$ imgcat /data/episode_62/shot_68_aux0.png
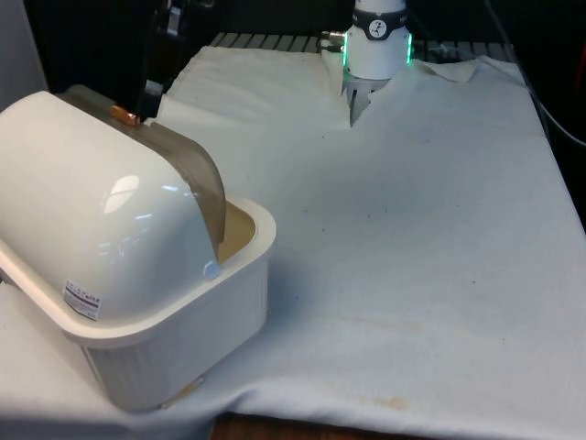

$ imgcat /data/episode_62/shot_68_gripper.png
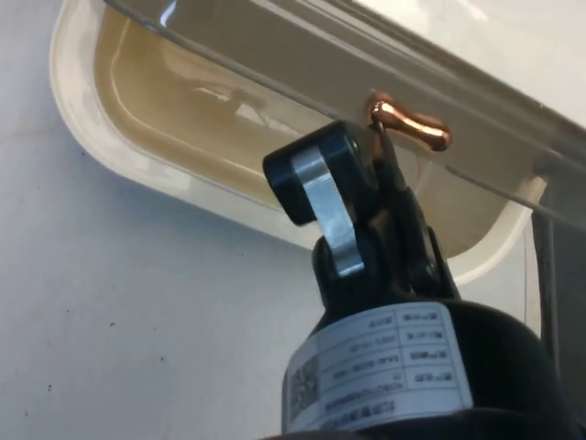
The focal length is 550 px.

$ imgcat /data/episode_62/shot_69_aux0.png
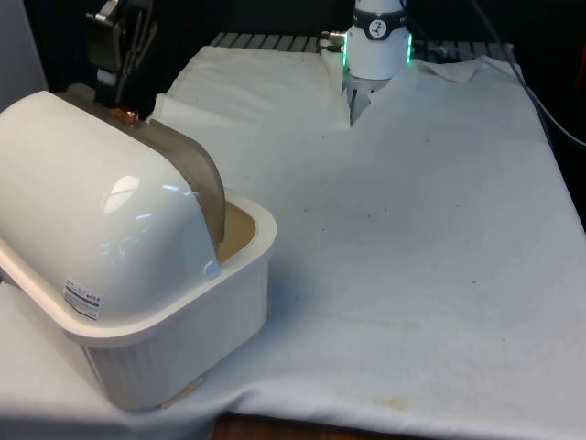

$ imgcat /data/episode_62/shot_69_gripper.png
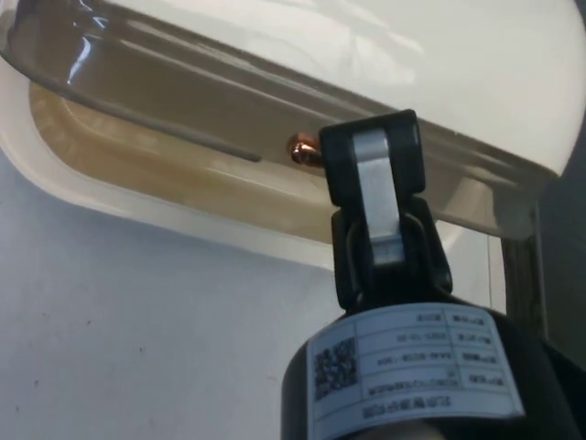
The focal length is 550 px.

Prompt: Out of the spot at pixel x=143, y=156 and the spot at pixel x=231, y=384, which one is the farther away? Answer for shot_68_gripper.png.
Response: The spot at pixel x=231, y=384

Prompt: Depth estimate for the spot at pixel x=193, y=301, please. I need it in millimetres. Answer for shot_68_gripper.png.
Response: 525 mm

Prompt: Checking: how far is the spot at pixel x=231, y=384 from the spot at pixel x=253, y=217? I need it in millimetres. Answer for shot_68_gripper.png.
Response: 241 mm

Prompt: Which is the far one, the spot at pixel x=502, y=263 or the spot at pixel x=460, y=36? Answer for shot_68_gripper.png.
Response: The spot at pixel x=502, y=263

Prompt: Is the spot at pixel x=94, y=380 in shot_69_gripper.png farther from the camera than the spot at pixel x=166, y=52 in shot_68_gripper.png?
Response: Yes

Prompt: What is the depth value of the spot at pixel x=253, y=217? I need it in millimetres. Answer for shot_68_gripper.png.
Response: 375 mm

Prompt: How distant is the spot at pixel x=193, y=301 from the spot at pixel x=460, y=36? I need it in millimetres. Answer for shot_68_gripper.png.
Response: 359 mm

